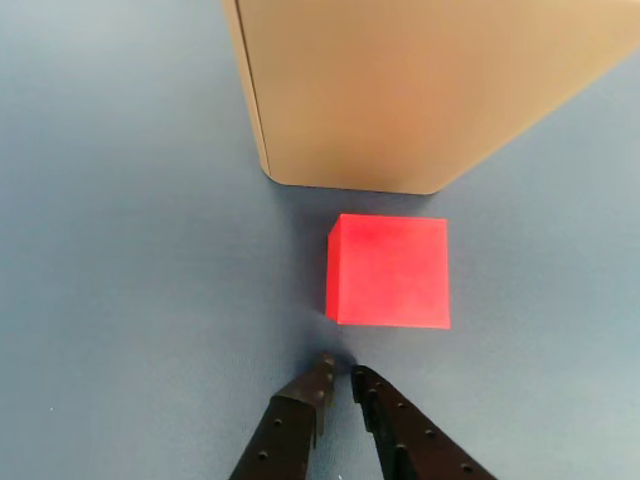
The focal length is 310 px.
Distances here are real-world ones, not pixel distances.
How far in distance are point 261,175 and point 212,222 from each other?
30mm

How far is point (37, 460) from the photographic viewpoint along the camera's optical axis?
0.382 ft

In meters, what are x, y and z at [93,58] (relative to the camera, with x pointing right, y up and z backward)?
(-0.100, 0.080, -0.131)

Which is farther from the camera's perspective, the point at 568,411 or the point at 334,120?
the point at 568,411

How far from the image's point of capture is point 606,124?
0.154 meters

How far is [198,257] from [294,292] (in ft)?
0.145

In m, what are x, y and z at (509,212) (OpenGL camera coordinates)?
(0.084, 0.012, -0.146)

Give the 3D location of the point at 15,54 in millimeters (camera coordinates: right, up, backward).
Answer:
(-137, 84, -129)

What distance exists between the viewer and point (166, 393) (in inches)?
4.90

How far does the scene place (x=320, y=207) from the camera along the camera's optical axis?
138 mm

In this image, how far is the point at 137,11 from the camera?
13.6cm

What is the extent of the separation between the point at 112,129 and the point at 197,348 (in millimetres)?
102

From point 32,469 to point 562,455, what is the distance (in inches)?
9.02

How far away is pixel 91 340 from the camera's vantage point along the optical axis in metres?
0.123

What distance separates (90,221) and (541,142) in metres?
0.203

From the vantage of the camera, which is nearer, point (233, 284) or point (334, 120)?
point (334, 120)

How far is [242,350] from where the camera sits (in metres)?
0.129

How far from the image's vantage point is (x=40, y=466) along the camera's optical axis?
116 millimetres

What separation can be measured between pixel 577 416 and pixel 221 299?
0.540ft

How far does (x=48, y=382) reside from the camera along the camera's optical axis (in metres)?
0.119
